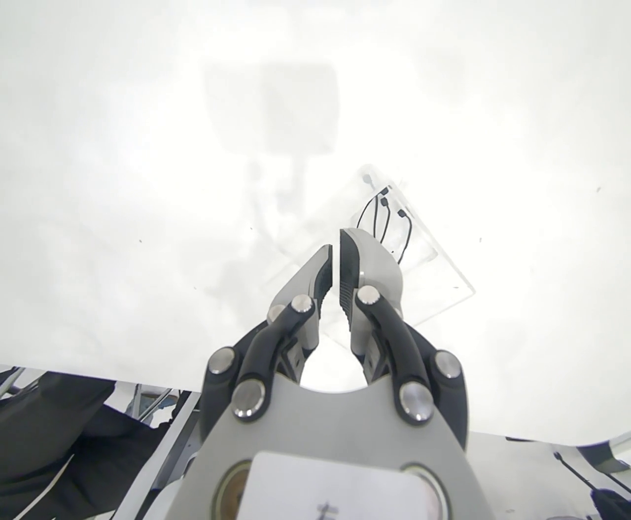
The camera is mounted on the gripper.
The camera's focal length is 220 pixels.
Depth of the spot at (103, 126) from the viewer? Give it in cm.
12.0 cm.
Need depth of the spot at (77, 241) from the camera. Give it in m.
It's about 0.154 m away.
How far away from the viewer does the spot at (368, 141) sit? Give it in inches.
About 5.0 in.
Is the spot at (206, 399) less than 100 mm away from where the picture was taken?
Yes
